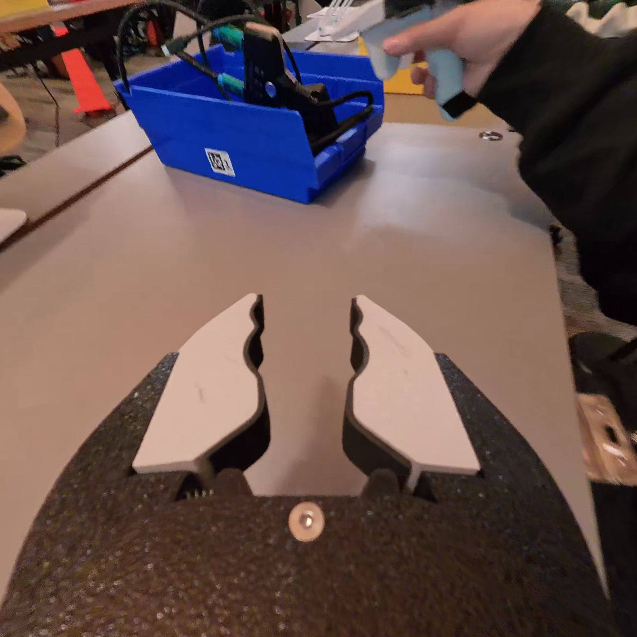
the bare counter at (150, 276) observed depth: 298 millimetres
lens-to-bin at (247, 153) distance: 350 millimetres
the surface at (618, 487) distance from lens: 227 millimetres
3D dist the bin at (247, 153) to the surface at (570, 237): 1658 millimetres
